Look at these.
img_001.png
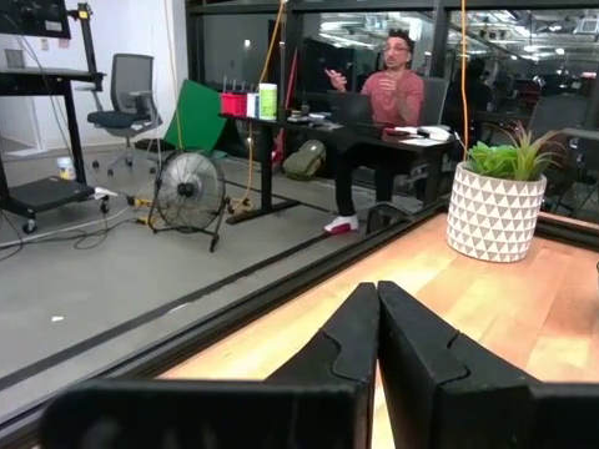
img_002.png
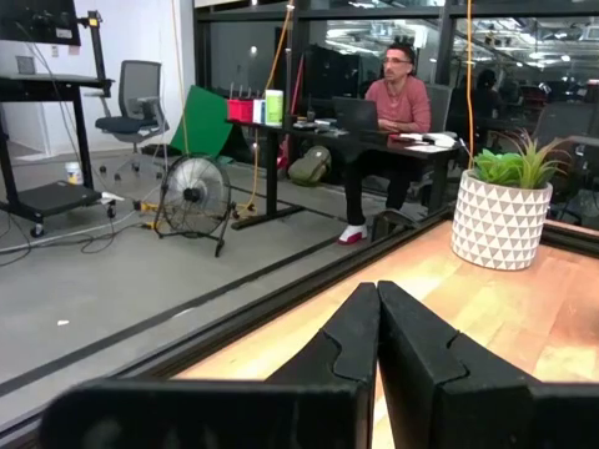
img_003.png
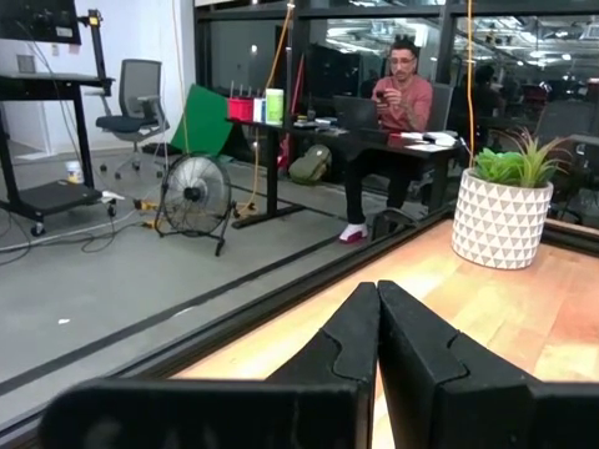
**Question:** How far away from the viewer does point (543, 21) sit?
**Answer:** Around 2.82 m.

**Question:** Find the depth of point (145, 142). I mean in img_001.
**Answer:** Around 3.89 m.

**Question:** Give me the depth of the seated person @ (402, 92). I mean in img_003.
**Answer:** Around 2.27 m.

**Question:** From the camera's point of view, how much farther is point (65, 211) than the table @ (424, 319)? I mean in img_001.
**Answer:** Around 2.91 m.

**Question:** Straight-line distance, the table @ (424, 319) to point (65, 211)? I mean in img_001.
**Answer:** Around 3.35 m.

